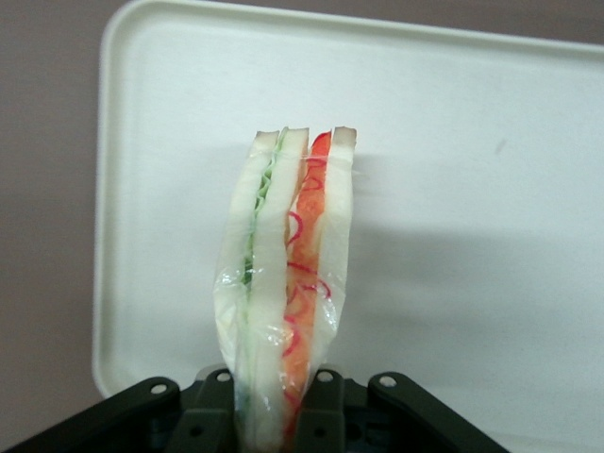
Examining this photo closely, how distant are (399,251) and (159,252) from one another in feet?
0.509

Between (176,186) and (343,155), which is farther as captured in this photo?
(176,186)

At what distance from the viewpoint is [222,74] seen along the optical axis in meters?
0.219

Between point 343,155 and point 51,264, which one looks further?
point 51,264

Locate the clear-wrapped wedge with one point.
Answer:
(288,283)

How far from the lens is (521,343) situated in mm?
243

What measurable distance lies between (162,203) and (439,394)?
0.738 feet

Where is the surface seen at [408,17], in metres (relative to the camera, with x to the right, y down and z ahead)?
(0.061, -0.127, 0.215)

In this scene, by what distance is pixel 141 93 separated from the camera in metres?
0.223

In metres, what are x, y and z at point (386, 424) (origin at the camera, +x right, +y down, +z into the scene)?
(0.023, 0.055, 0.104)

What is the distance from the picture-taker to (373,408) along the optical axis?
0.108 m

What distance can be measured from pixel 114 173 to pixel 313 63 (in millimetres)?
142

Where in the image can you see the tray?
[492, 189]

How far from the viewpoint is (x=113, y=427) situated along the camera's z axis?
9.7 centimetres

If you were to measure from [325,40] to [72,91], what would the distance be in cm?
16.1

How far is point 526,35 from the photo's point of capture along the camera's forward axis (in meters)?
0.215

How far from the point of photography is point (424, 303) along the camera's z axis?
0.238 meters

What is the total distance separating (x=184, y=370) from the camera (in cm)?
25.1
